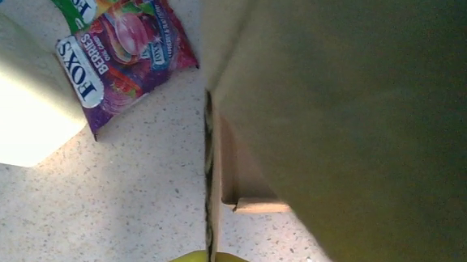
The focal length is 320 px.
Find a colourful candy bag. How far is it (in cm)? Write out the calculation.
Pixel: (130, 49)
Edge pixels: (76, 91), (178, 20)
Apparent size = √((178 − 76)² + (91 − 20)²) = 124 px
Real size ≈ 13.8 cm
Depth = focal length × real size / apparent size = 320 × 13.8 / 124 = 35.6 cm
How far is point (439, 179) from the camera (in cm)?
20.4
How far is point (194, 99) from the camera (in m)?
0.341
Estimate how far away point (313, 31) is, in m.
0.240
